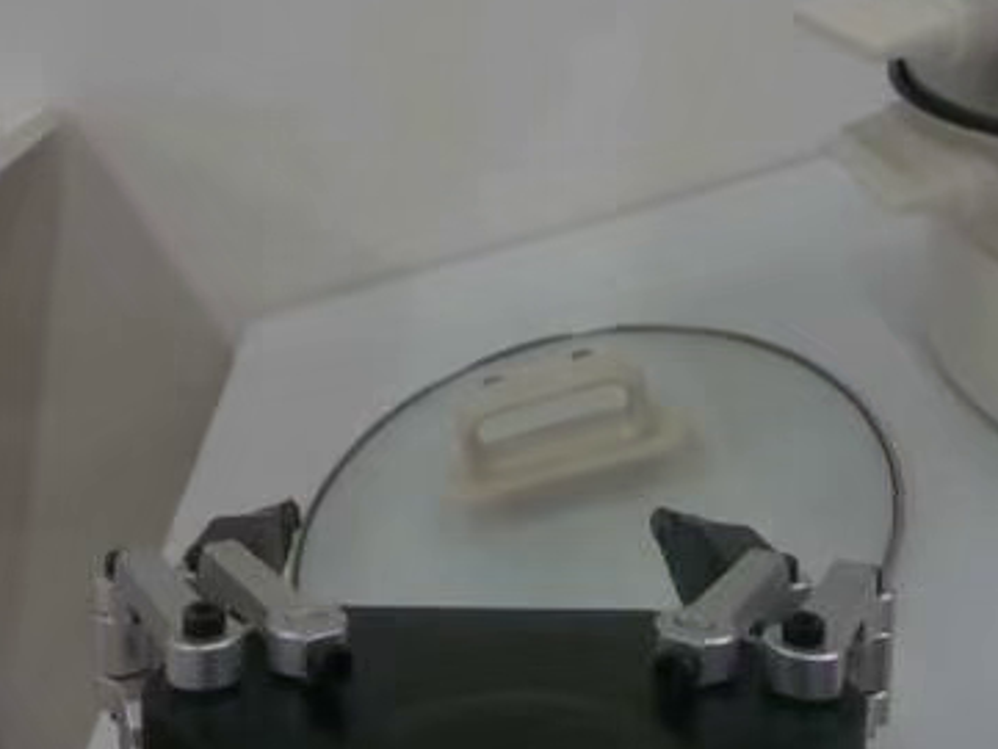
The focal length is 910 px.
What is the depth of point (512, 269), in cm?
66.1
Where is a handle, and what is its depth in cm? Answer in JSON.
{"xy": [910, 15], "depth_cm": 30.4}
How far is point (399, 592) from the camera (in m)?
0.415
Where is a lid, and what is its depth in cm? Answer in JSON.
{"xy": [490, 496], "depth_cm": 41.6}
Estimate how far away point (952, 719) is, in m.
0.293
